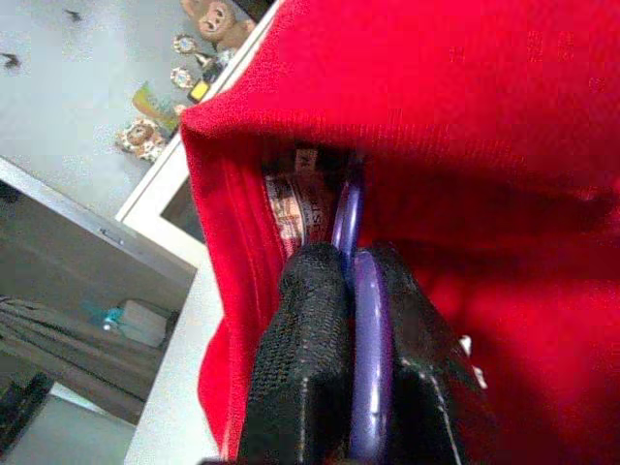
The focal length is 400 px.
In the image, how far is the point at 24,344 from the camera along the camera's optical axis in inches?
41.44

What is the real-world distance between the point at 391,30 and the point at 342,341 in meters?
0.063

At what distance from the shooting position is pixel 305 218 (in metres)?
0.127

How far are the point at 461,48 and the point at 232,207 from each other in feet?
0.264

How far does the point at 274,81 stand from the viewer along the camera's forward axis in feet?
0.300

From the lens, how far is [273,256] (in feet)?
0.429

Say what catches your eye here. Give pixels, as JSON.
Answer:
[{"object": "purple hanger", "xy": [368, 339]}]

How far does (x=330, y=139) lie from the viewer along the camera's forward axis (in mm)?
87

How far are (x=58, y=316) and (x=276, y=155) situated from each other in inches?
47.93

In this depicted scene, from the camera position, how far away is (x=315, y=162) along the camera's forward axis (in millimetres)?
124

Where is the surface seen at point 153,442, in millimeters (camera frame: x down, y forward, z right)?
(235, 441, -179)

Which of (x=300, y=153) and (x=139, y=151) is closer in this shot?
(x=300, y=153)

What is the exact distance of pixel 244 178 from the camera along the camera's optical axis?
125 millimetres

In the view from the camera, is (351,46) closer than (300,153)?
Yes

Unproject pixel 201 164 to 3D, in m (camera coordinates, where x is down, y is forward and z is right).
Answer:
(-0.022, 0.121, -0.034)

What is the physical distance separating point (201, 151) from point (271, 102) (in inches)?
1.52

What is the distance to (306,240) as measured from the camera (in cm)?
12.9

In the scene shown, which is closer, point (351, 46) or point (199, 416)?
point (351, 46)
